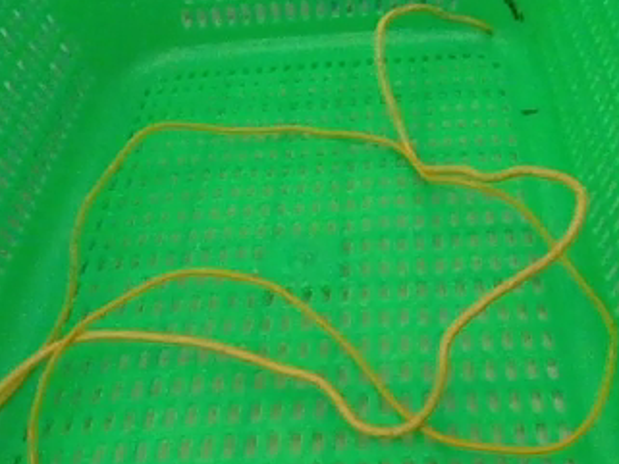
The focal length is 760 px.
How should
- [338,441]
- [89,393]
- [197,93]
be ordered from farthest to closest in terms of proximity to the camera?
[197,93]
[89,393]
[338,441]

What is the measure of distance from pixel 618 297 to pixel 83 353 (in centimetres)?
17.5

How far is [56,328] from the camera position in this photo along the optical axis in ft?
0.88

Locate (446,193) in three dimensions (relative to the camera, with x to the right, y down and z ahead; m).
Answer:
(0.053, -0.015, 0.292)

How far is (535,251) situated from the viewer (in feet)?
0.86

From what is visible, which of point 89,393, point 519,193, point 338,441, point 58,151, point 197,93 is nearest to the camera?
point 338,441

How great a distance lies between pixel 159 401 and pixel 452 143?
0.16m

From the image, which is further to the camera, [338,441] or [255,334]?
[255,334]

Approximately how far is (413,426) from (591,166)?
0.381 ft

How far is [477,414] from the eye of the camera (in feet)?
0.72

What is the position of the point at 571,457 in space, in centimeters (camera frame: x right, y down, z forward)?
(7.4, 6.4, 20.2)

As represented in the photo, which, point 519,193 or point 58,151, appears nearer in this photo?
point 519,193

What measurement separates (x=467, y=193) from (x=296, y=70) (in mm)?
122

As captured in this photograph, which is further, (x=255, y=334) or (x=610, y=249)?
(x=255, y=334)

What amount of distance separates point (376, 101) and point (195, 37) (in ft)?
0.34

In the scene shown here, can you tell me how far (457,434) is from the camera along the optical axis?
21.5 centimetres

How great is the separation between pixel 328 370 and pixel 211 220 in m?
0.09

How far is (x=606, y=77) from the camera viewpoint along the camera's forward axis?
0.830 ft

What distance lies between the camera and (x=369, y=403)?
0.23 m

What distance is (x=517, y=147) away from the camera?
0.31m

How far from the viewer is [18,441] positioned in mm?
240

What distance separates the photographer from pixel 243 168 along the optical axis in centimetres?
32.4

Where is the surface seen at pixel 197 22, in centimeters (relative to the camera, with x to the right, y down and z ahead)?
(-5.2, -10.0, 38.8)
